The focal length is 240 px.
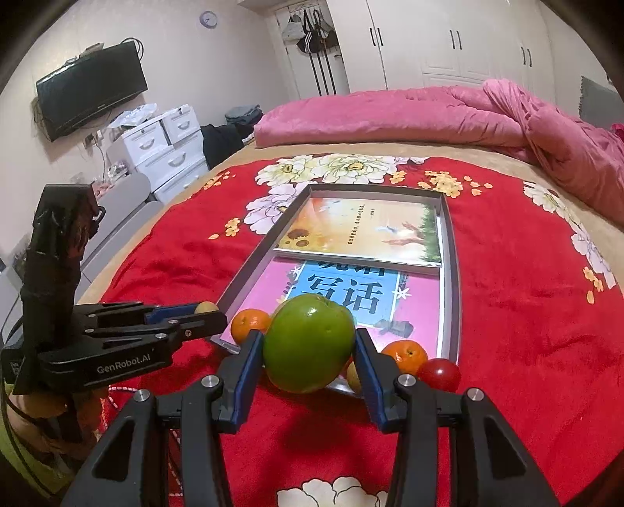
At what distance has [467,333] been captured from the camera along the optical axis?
0.18 metres

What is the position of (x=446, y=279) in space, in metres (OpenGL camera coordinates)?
(0.144, -0.007, -0.223)

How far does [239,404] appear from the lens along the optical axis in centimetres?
6.9

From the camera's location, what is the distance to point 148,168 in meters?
1.03

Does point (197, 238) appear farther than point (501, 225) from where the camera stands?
Yes

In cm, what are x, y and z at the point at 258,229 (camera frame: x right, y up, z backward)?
(-7.8, 6.7, -35.7)

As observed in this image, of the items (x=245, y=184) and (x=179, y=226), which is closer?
(x=179, y=226)

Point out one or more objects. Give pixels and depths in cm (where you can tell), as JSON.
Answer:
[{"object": "wall television", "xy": [92, 88]}, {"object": "big green apple", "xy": [308, 347], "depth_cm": 9.7}]

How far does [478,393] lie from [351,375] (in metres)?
0.10

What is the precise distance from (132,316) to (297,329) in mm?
155

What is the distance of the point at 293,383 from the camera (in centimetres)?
10.4

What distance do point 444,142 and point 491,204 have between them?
37.7 cm

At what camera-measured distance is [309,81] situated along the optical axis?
8.102 ft

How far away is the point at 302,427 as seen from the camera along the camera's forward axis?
0.16 m

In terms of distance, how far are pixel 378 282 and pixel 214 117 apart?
231.0cm

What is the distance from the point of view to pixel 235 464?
0.476 feet

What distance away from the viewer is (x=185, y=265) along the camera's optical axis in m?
0.34

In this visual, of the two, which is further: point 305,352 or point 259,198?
point 259,198
